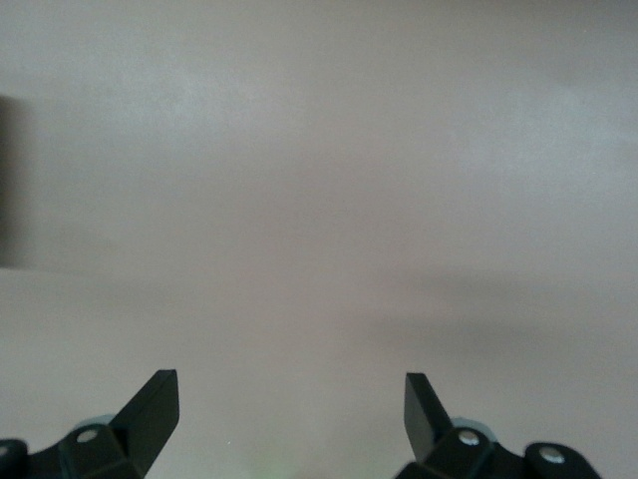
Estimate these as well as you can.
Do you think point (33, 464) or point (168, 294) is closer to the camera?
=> point (33, 464)
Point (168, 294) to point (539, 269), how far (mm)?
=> 562 mm
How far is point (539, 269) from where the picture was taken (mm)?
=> 574 mm
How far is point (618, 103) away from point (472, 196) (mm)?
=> 234 mm
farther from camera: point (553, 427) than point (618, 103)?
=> yes
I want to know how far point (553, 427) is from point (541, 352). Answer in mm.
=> 132 mm
